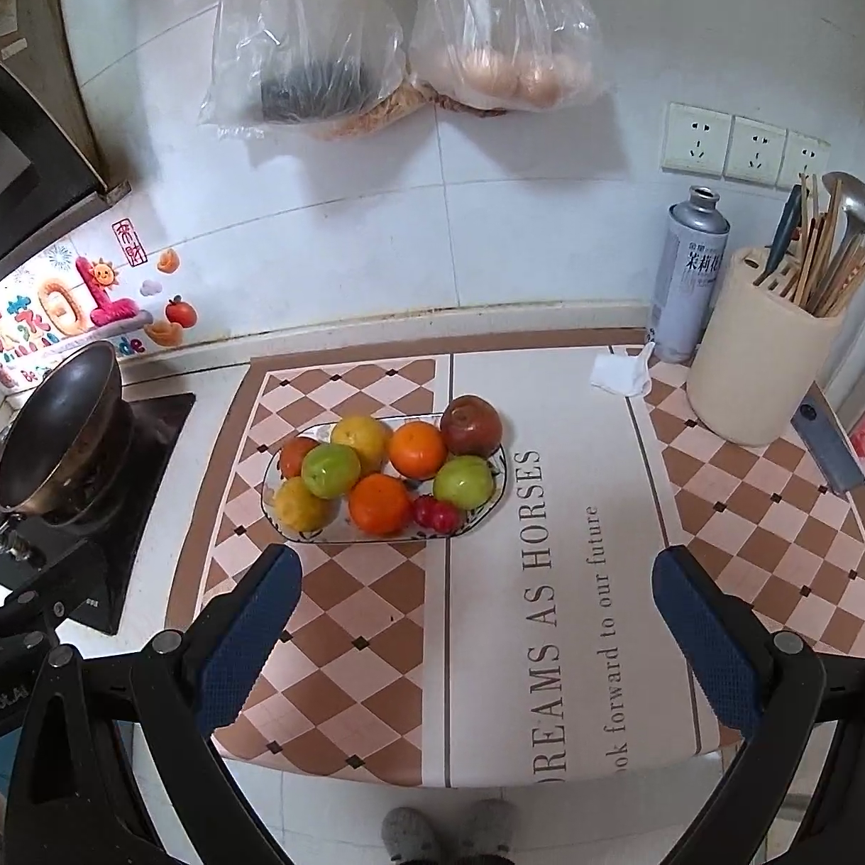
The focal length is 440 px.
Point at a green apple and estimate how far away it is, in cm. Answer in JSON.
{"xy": [464, 482], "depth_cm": 42.7}
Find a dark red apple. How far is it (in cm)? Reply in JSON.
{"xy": [472, 424], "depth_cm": 44.4}
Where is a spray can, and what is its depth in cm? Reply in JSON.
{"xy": [697, 228], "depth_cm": 43.1}
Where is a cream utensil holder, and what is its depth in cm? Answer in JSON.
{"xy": [763, 350], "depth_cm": 38.7}
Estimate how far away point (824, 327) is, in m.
0.333
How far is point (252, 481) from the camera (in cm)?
50.8
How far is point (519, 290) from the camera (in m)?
0.599
